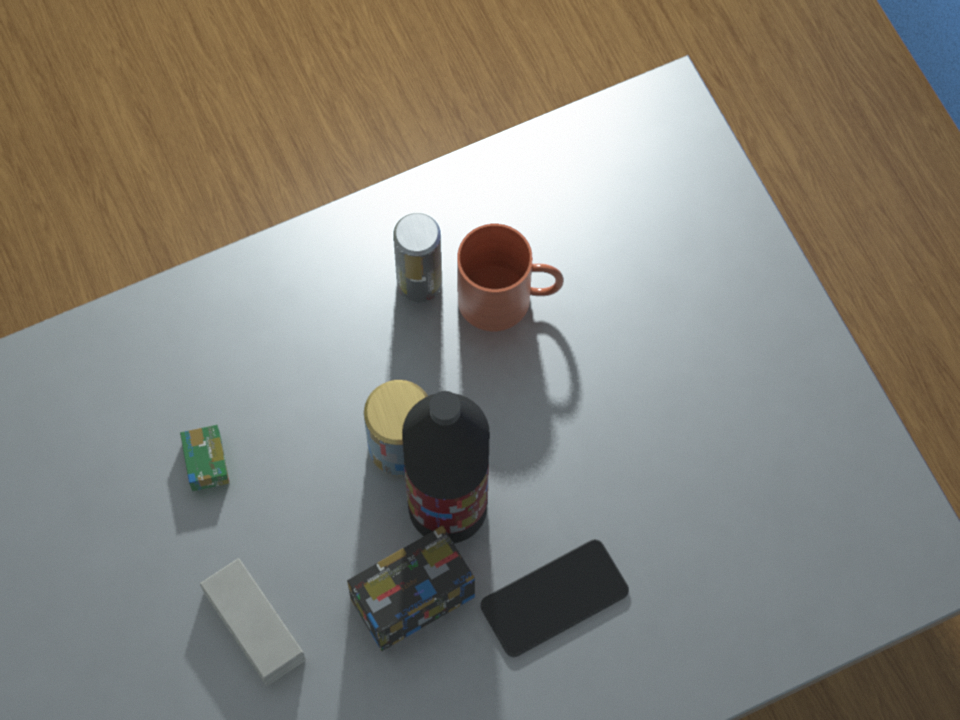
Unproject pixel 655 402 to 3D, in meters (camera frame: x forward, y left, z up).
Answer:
(2.275, -0.198, -0.048)

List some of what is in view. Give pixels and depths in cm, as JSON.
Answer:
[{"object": "can", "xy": [389, 422], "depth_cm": 214.6}, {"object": "mug", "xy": [498, 268], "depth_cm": 233.2}]

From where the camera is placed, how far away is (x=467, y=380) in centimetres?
228.4

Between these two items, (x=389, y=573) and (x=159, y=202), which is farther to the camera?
(x=159, y=202)

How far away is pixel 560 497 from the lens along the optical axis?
223.1 centimetres

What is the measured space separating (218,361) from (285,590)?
0.925 feet

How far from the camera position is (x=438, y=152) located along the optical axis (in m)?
3.122

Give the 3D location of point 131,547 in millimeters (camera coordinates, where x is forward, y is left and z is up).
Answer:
(2207, 382, -205)

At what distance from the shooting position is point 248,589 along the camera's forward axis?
2.152 metres

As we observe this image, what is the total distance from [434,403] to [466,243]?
34.8 centimetres

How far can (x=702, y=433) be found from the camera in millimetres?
2261

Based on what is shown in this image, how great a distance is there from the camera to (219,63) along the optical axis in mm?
3179

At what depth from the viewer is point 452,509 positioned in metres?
2.098

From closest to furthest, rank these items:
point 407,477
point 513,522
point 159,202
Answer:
point 407,477
point 513,522
point 159,202

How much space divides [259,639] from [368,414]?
0.264 m

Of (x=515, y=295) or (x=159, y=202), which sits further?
(x=159, y=202)

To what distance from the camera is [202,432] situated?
7.305 ft

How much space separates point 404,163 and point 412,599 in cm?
115.1
